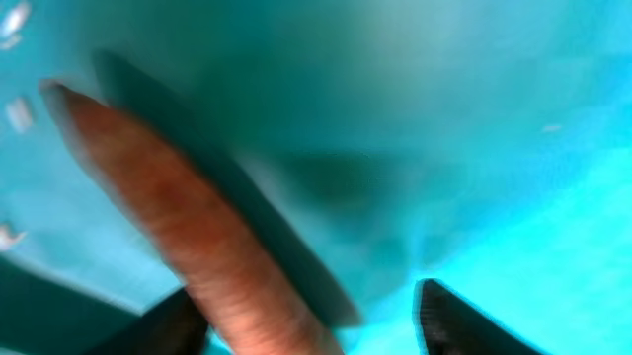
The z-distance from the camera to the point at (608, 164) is 9.4 centimeters.
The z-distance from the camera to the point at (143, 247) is 8.6 centimeters.
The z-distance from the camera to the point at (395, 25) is 6.7 centimeters.
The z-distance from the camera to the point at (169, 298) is 7.5 centimeters.
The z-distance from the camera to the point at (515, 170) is 9.0 centimeters.
